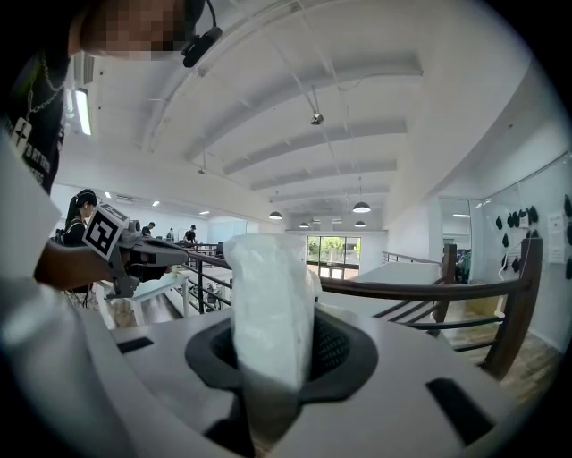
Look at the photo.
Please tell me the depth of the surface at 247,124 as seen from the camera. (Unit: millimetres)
roughly 2477 millimetres

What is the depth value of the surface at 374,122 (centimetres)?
roughly 212.5 centimetres

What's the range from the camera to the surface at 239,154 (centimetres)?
roughly 361.1 centimetres

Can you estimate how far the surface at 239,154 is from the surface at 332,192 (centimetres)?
roughly 387.8 centimetres

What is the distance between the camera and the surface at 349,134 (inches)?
roughly 100.4 inches

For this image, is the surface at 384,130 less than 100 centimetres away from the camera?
no

